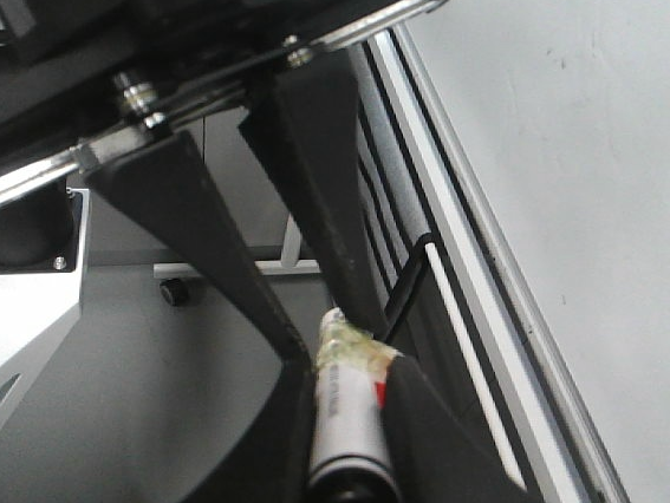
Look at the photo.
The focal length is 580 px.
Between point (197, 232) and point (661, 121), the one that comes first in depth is point (197, 232).
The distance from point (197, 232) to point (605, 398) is 272 mm.
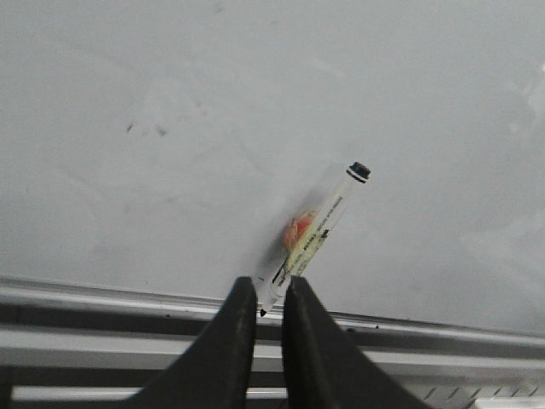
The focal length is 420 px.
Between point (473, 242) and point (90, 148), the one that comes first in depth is point (90, 148).
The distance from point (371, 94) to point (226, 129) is 96 mm.
